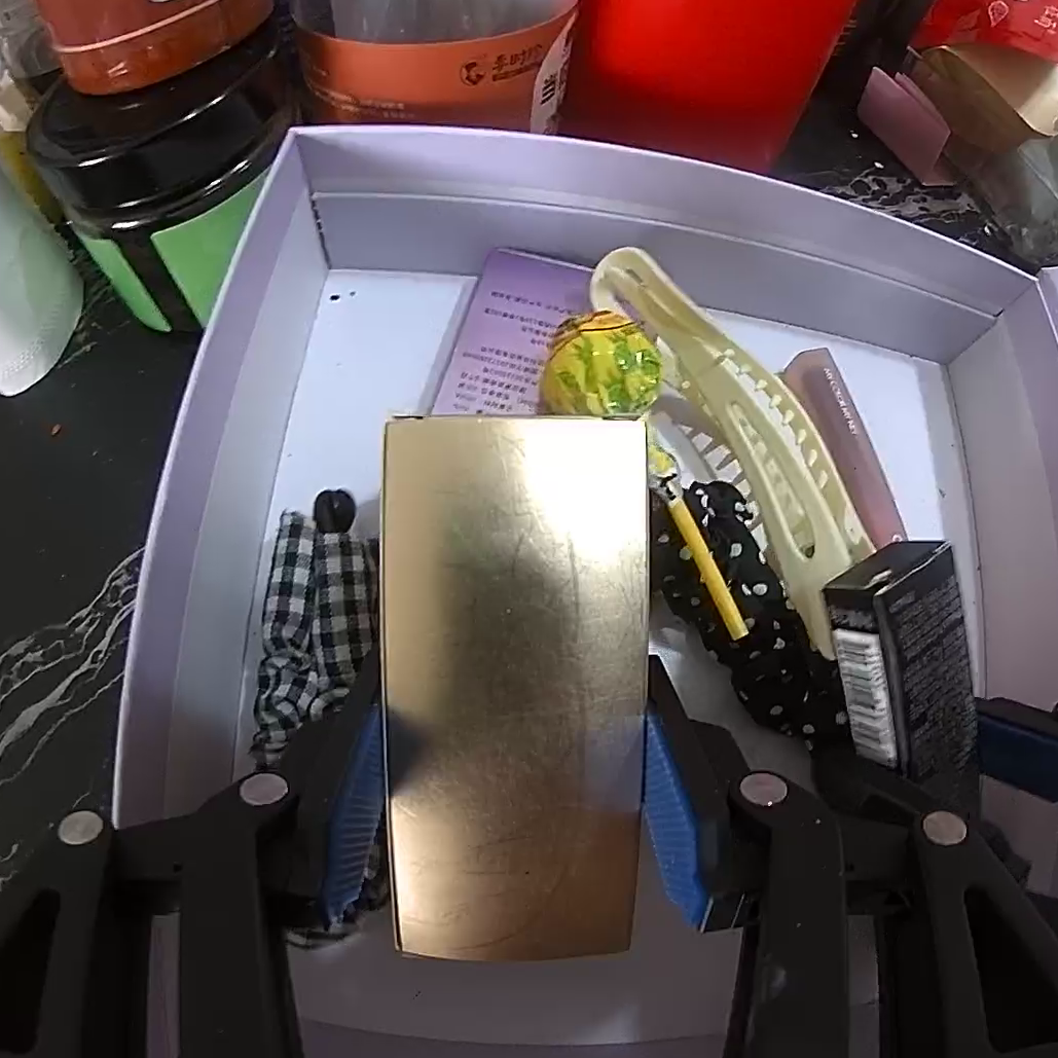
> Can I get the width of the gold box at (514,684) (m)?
roughly 0.044 m
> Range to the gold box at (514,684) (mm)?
roughly 100 mm
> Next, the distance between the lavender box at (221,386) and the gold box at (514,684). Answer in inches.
roughly 3.2 in
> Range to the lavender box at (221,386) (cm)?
roughly 11.7 cm
